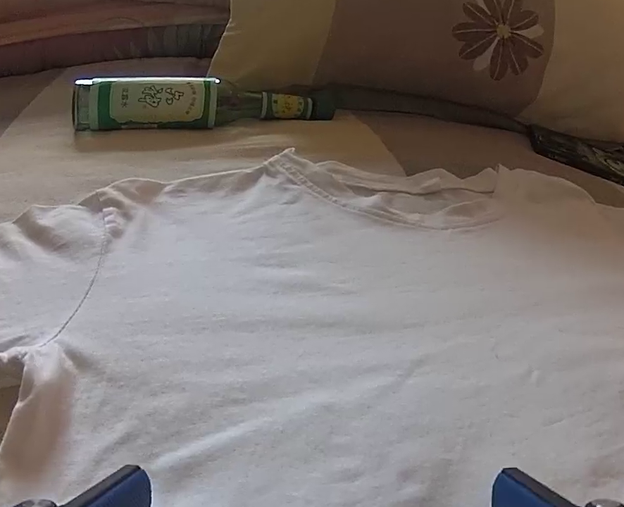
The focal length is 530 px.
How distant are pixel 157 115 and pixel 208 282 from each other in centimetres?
24.6

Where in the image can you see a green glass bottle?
(194, 105)

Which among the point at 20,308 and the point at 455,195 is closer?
the point at 20,308

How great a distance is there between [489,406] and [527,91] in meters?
0.444

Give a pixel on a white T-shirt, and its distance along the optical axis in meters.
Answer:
(328, 324), 0.243 meters

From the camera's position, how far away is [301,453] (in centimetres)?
17.7

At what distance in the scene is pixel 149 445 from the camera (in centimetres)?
17.3

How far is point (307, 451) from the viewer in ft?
0.586

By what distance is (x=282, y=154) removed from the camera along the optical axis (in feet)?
1.262

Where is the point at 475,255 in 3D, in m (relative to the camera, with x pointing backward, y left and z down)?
(-0.312, -0.099, -0.001)

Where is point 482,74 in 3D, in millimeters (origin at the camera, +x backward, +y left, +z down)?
(-524, -179, -199)

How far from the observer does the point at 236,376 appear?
0.208m

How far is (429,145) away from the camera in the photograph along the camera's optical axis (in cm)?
47.2

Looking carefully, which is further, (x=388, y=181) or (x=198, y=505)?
(x=388, y=181)

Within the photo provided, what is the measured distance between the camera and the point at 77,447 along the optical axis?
16.8cm

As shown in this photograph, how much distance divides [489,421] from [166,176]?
10.87 inches

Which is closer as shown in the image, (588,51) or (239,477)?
(239,477)

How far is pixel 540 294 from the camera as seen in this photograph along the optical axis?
0.282 m

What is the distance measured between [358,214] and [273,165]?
81 millimetres
